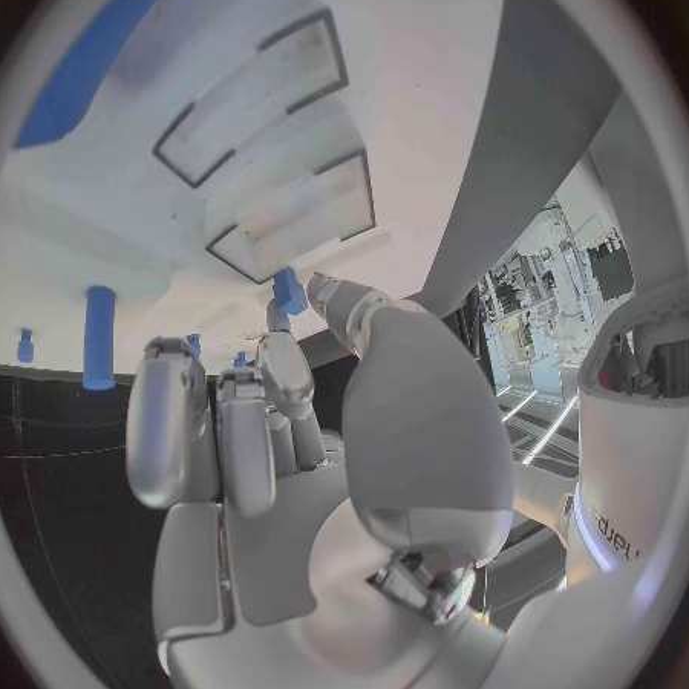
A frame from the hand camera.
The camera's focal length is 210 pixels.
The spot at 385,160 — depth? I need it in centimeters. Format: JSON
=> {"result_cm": 8.2}
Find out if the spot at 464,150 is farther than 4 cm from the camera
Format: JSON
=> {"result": true}
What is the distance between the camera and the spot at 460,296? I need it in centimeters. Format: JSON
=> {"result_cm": 41.4}
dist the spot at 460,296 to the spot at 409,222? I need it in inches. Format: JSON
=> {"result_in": 13.8}
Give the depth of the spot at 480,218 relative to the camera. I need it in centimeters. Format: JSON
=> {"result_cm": 14.8}
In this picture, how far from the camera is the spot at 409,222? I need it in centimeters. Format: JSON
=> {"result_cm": 13.3}
